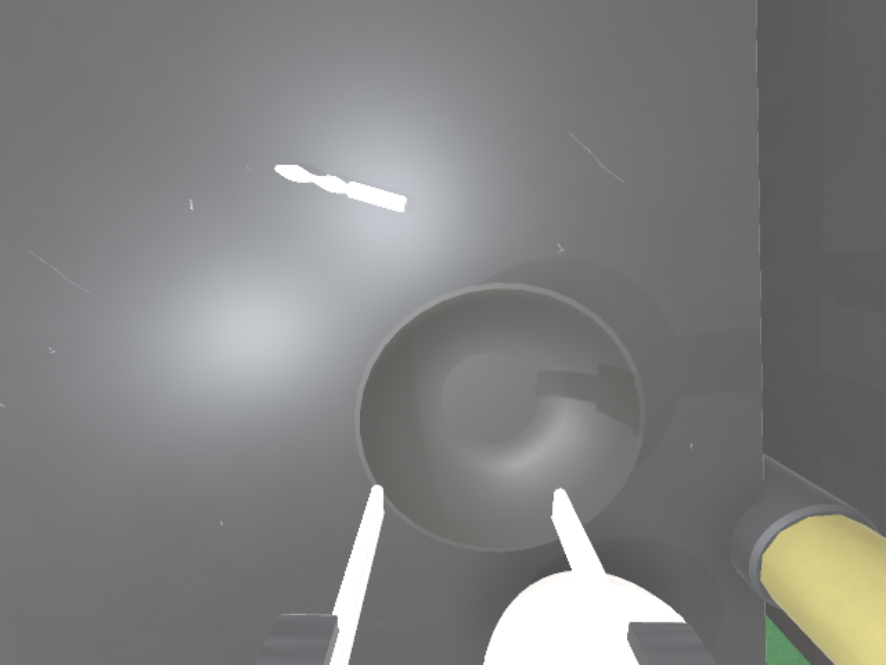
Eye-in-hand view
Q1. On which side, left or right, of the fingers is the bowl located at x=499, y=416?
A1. Right.

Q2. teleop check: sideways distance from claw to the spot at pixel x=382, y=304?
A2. 5.1 cm to the left, roughly.

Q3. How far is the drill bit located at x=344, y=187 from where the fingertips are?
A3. That's about 18.3 cm.

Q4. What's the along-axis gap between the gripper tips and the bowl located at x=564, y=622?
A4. 9.3 cm along the approach axis.

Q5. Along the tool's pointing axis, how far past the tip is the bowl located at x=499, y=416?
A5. Roughly 9.9 cm.

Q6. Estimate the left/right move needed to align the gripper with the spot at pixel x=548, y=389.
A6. It's 6.1 cm to the right.

